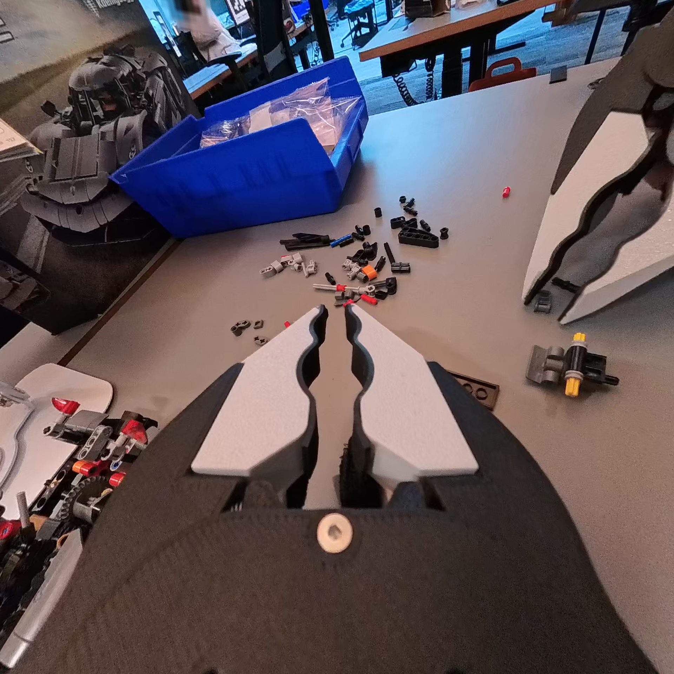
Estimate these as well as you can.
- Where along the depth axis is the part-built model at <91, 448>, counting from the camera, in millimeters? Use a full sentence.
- The part-built model at <91, 448> appears at a camera distance of 189 millimeters.
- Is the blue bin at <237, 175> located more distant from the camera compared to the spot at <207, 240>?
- no
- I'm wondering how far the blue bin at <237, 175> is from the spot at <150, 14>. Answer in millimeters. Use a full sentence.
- The Euclidean distance from the spot at <150, 14> to the blue bin at <237, 175> measures 3668 millimeters.
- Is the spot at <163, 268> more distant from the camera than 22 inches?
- no
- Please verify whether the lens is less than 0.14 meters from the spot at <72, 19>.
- no
